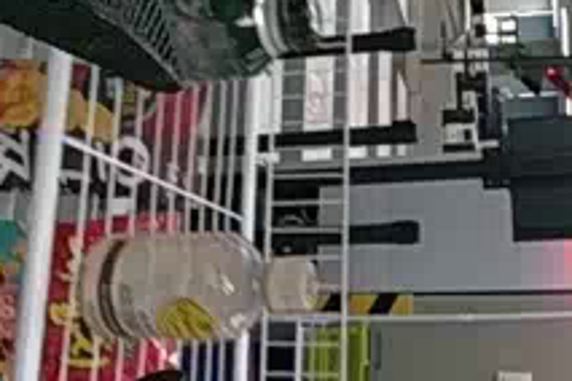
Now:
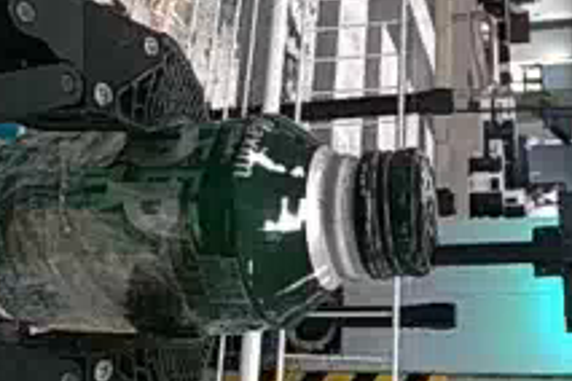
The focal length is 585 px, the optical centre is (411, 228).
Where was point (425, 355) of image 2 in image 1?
[394, 274]
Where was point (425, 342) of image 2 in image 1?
[393, 261]
